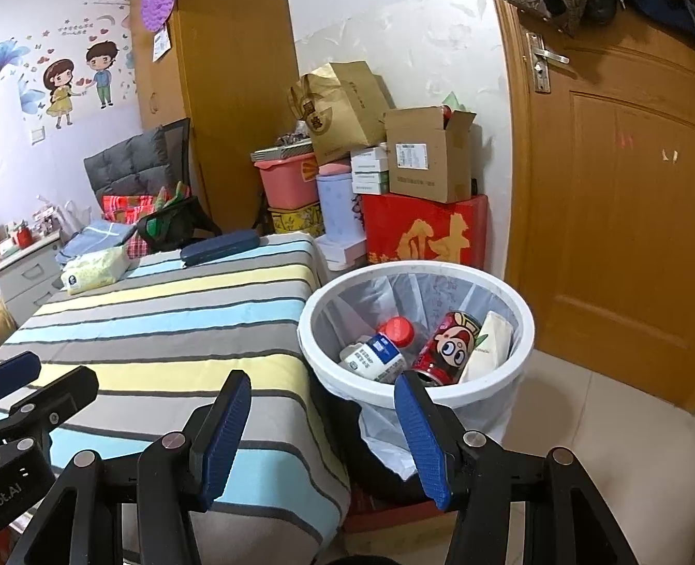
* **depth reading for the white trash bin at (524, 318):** 279 millimeters
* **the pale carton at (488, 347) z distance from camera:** 272 millimeters
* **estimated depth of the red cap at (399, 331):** 309 millimeters
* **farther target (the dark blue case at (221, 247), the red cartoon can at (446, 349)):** the dark blue case
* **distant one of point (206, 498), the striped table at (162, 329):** the striped table at (162, 329)
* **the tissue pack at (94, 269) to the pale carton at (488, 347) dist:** 640 millimeters
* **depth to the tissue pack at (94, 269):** 461 millimeters
